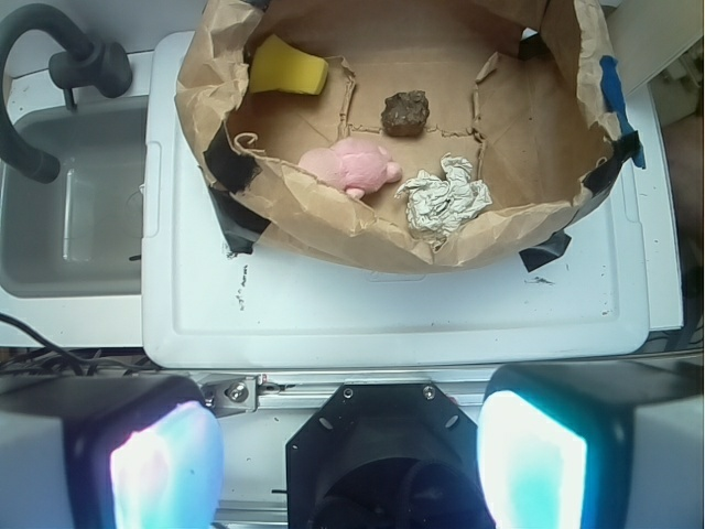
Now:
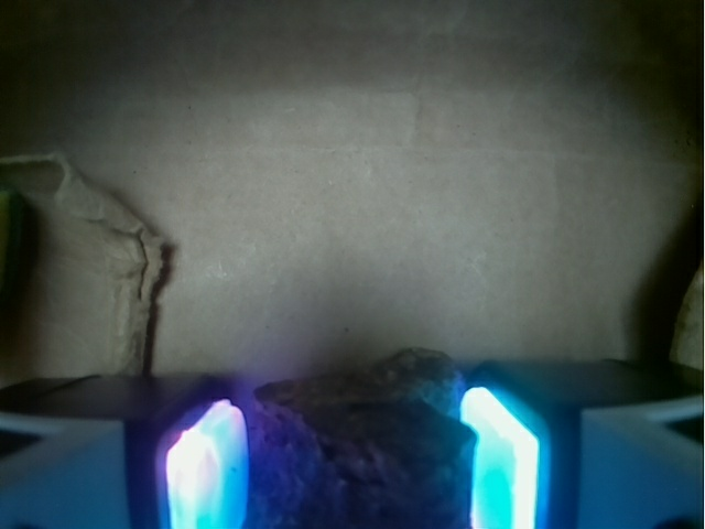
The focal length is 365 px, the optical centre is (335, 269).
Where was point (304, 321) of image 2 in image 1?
[387, 97]
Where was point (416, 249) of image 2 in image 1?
[412, 83]
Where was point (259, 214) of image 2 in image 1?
[376, 76]
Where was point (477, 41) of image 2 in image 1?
[426, 37]
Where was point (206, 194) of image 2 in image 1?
[365, 72]
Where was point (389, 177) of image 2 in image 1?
[406, 68]
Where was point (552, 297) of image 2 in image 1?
[446, 93]
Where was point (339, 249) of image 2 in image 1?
[394, 83]
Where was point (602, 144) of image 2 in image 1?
[461, 58]
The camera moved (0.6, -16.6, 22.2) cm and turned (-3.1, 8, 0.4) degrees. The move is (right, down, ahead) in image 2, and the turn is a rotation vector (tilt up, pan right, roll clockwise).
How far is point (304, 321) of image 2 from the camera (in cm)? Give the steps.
Same point in image 1: (387, 97)
Lens distortion: small
Without the rotation = (387, 97) rotated by (3.1, -8, -0.4) degrees = (335, 74)
Disparity in y = 74 - 321 = -247 px
Pixels from centre = 74 - 269 = -195 px
Depth = (focal length * move down - pixels from centre * move ahead) / disparity = (365 * (-16.6) - (-195) * 22.2) / (-247) = (-6059 - (-4329)) / (-247) = -1730 / (-247) = 7.0 cm
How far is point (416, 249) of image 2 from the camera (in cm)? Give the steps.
Same point in image 1: (412, 83)
Lens distortion: small
Without the rotation = (412, 83) rotated by (3.1, -8, -0.4) degrees = (360, 61)
Disparity in y = 61 - 249 = -188 px
Pixels from centre = 61 - 269 = -208 px
Depth = (focal length * move down - pixels from centre * move ahead) / disparity = (365 * (-16.6) - (-208) * 22.2) / (-188) = (-6059 - (-4617.6)) / (-188) = -1441.4 / (-188) = 7.7 cm
